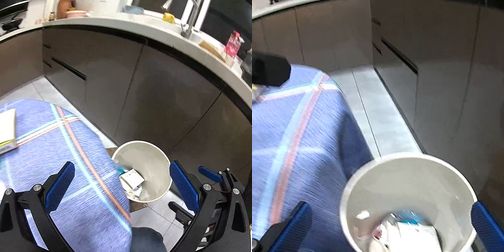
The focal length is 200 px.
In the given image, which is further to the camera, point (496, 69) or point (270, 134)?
point (496, 69)

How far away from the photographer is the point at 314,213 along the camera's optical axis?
0.620ft

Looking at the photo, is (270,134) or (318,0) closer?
(270,134)

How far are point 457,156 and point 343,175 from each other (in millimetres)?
468

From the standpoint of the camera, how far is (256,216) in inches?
5.83

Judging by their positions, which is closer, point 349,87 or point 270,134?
point 270,134

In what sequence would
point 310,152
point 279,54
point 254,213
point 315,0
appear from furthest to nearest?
1. point 279,54
2. point 315,0
3. point 310,152
4. point 254,213

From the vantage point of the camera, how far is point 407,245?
1.133ft

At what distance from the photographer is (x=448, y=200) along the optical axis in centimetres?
33.4

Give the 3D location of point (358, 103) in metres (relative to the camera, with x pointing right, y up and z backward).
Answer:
(-0.138, 0.154, -1.373)

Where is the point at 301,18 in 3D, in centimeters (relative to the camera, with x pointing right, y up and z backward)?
(-65.3, 91.7, -140.3)

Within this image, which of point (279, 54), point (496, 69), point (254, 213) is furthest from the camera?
point (279, 54)

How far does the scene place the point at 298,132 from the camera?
0.794 ft

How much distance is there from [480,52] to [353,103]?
3.499 ft

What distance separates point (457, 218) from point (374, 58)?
64.34 inches

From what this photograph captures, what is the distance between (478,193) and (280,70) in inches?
23.22

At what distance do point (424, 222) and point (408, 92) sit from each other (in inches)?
27.51

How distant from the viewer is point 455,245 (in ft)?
0.962

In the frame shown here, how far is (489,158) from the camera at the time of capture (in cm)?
44.3

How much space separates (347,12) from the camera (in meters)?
1.470

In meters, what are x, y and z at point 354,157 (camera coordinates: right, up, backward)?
(-0.043, -0.055, -0.344)

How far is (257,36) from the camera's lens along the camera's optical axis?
1.368m

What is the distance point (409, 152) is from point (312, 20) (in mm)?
1335
